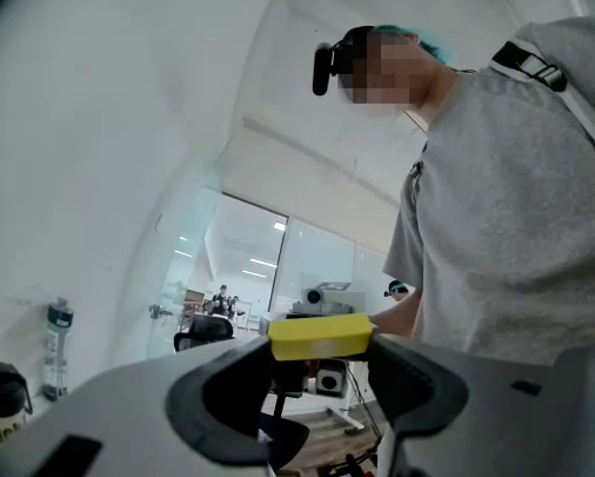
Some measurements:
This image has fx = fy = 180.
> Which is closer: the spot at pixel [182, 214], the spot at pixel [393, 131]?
the spot at pixel [182, 214]
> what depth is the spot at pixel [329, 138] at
237 cm
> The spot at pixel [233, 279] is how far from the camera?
207 cm
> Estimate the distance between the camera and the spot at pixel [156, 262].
92 cm
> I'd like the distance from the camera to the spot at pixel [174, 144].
73 cm
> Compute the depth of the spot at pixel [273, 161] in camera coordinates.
239 cm
